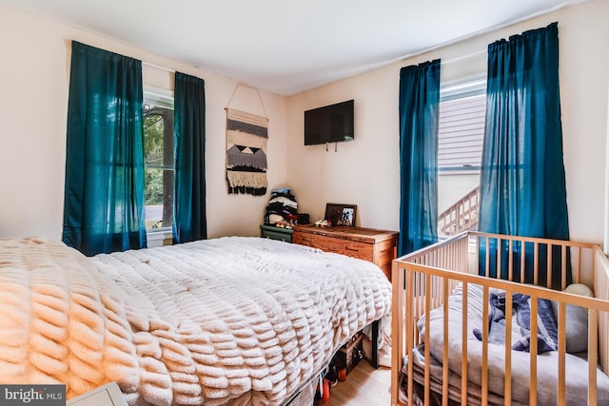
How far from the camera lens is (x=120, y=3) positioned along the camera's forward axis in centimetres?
197

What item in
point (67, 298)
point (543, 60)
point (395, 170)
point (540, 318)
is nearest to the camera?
point (67, 298)

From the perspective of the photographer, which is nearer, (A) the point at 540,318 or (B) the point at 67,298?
(B) the point at 67,298

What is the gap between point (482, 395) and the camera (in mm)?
1138

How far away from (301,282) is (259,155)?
8.05ft

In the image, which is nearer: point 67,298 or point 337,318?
point 67,298

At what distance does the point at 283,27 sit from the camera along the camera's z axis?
225 centimetres

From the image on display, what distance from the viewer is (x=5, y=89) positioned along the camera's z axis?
80.4 inches

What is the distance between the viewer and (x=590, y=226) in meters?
1.91

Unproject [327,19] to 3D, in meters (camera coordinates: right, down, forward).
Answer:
(0.18, -1.41, 2.14)

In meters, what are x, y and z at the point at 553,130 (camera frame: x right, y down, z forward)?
(1.78, -0.52, 1.99)

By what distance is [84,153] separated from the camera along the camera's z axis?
2.32 m

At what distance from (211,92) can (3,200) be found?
80.5 inches

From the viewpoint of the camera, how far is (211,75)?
3.18 metres

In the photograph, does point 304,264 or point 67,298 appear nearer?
point 67,298

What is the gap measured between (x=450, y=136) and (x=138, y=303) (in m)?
2.74

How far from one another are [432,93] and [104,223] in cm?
317

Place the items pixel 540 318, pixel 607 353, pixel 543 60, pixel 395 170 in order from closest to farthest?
1. pixel 607 353
2. pixel 540 318
3. pixel 543 60
4. pixel 395 170

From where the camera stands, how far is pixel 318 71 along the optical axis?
3.12 m

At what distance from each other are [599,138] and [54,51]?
4.08 meters

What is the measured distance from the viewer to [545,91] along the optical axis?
2.01 m

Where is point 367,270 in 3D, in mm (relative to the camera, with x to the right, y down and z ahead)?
(430, 459, 1890)

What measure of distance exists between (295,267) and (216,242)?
3.54 feet
